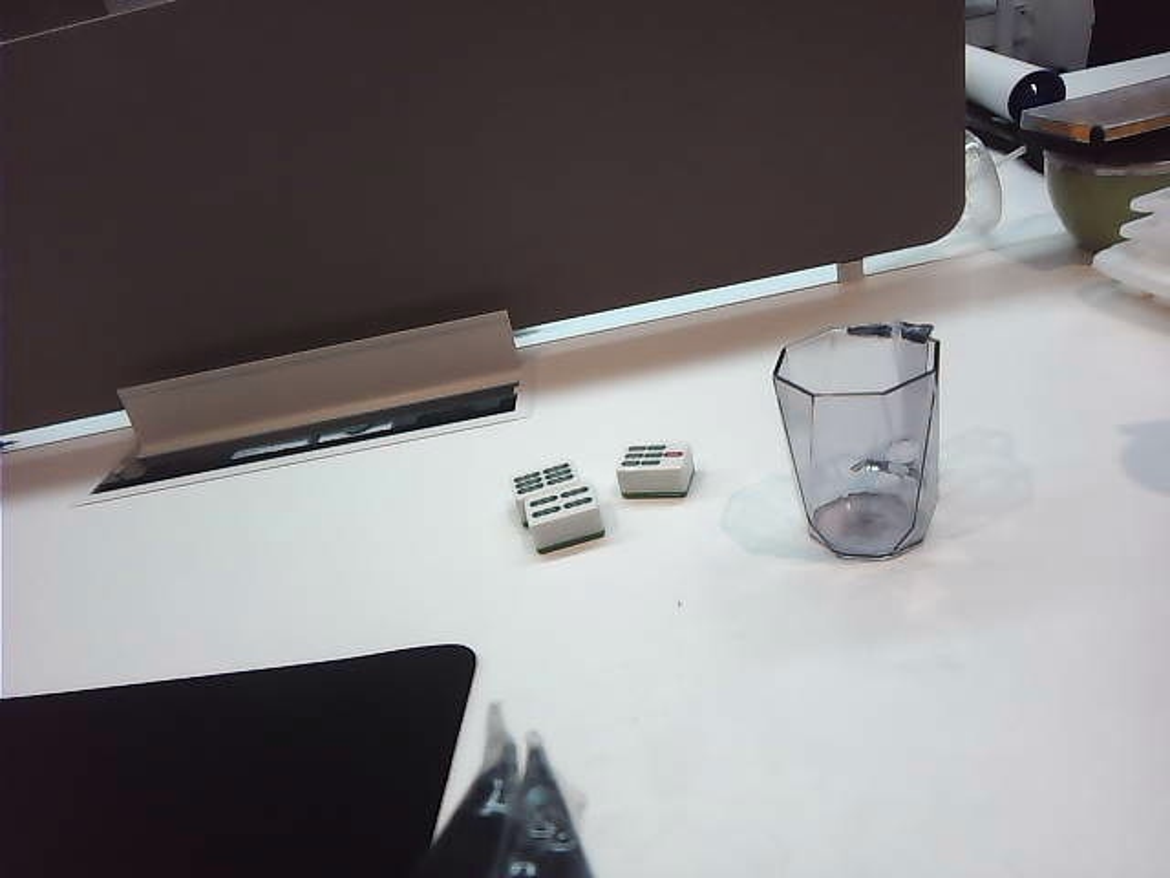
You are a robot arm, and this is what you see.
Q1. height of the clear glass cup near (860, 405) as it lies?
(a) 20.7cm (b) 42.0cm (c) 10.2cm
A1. (c) 10.2cm

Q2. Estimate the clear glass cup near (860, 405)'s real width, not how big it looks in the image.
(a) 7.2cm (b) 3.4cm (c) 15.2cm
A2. (a) 7.2cm

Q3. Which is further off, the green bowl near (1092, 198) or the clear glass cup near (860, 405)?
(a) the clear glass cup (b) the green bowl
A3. (b) the green bowl

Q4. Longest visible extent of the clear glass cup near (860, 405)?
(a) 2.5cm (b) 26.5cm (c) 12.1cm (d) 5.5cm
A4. (c) 12.1cm

